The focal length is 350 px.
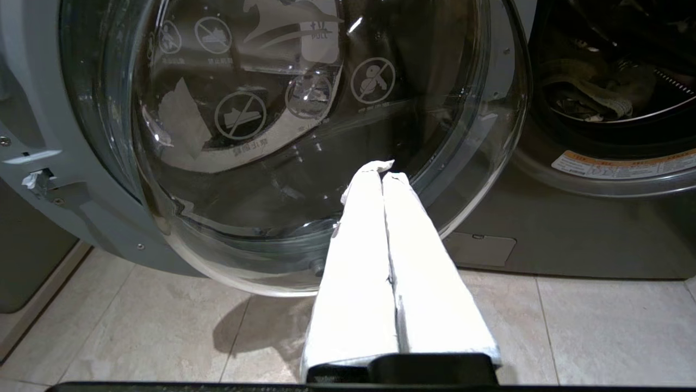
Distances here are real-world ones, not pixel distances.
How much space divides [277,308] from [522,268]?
576 millimetres

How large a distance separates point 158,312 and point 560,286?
3.083ft

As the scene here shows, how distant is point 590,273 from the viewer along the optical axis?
0.813 meters

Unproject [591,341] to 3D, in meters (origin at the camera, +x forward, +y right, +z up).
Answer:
(0.742, 0.516, -0.293)

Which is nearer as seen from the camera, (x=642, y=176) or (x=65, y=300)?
(x=642, y=176)

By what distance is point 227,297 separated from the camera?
33.20 inches

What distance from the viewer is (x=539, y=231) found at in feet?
2.367

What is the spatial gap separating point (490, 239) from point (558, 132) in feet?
0.873

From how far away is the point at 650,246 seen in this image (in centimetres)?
72.7

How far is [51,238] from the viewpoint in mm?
832

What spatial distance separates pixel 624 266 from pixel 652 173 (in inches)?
10.51

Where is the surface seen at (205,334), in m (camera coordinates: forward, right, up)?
(0.778, -0.312, -0.291)

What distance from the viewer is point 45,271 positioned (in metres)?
0.828

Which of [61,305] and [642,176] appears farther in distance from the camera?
[61,305]

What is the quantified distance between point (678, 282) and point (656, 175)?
38.4cm

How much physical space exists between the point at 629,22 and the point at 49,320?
157.0 cm

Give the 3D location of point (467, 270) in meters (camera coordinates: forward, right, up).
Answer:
(0.866, 0.294, -0.168)

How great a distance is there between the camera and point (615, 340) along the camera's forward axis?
742 millimetres

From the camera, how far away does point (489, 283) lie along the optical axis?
33.27 inches

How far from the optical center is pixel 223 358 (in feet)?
2.436
